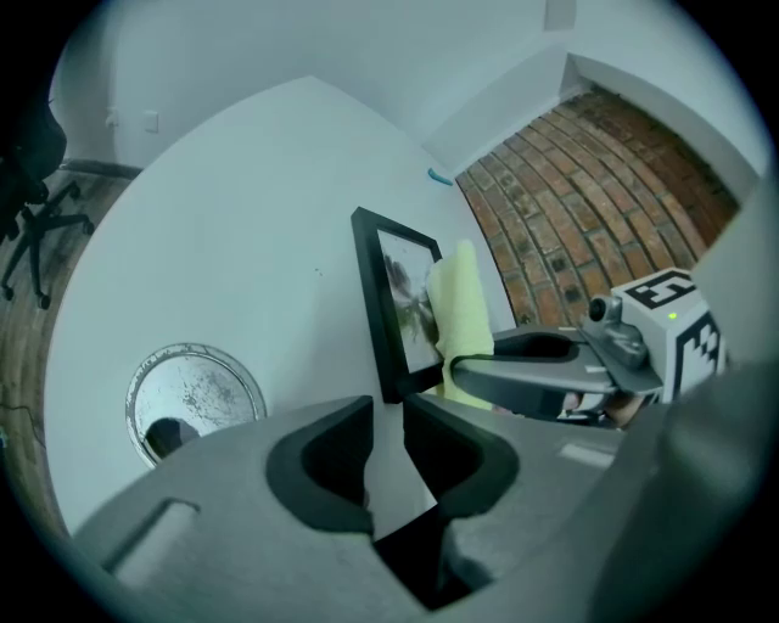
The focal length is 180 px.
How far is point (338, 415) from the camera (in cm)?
8.0
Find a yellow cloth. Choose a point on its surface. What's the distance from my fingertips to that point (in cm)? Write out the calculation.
Where the fingertips would meet: pixel (400, 392), depth ≈ 11.0 cm
Yellow cloth: pixel (455, 295), depth ≈ 12.4 cm
Forward = object depth − fingertip depth = 12.4 − 11.0 = 1.4 cm
Right of the fingertips ≈ 3.9 cm
Down from the fingertips ≈ -6.3 cm
Straight-line distance = √(forward² + right² + down²) = √(1.4² + 3.9² + (-6.3)²) = 7.5 cm
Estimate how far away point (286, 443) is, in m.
0.053
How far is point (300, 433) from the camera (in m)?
0.060
